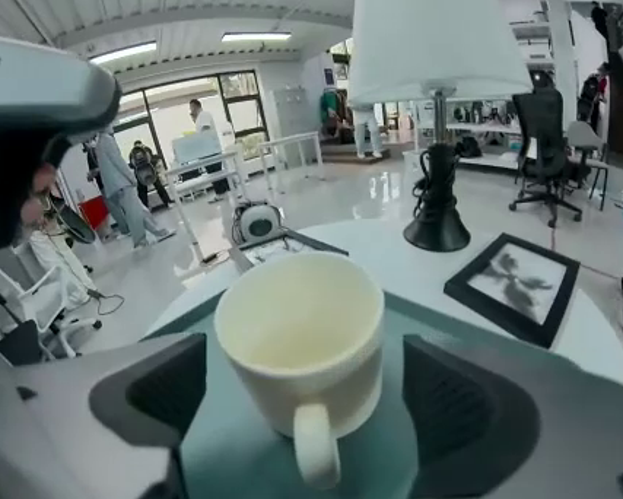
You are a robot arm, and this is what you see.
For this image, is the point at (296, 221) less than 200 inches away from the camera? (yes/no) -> yes
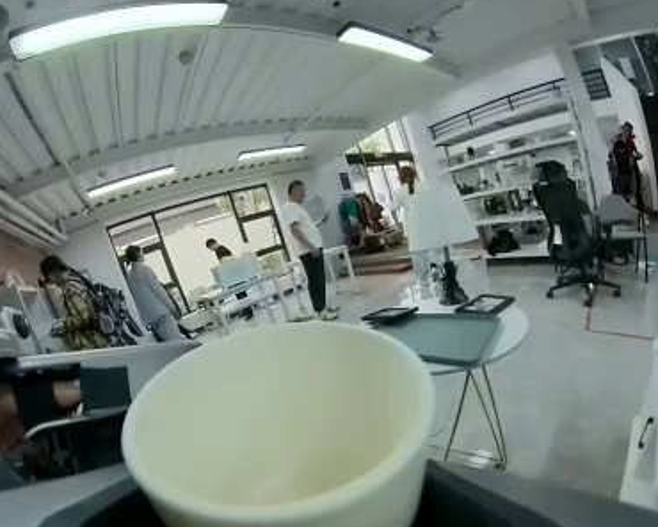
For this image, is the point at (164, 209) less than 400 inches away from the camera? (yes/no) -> yes
